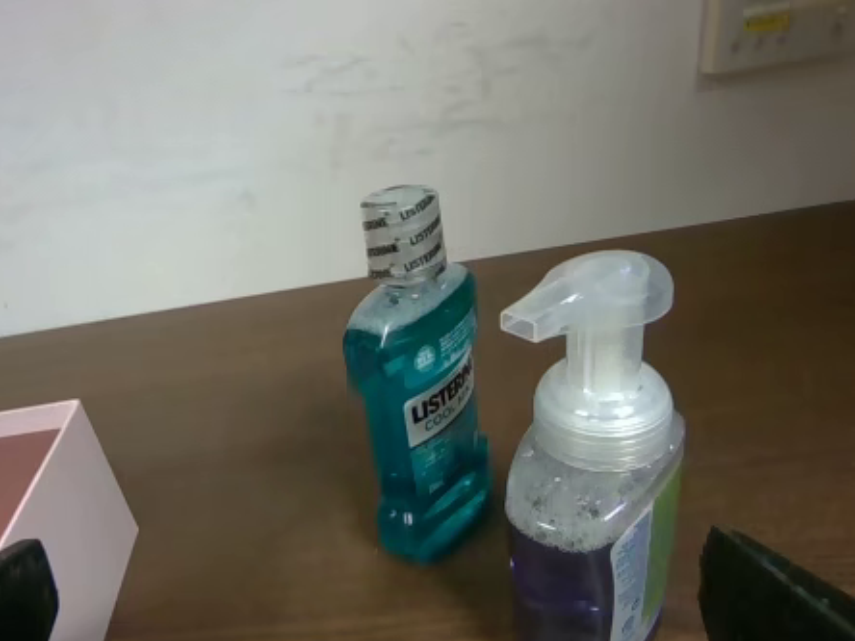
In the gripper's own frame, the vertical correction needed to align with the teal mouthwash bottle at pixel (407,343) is 1.3 in down.
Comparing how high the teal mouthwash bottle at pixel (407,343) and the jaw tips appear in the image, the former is higher.
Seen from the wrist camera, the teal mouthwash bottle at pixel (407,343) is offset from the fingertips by 0.8 in right.
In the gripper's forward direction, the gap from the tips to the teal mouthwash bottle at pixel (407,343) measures 6.2 in.
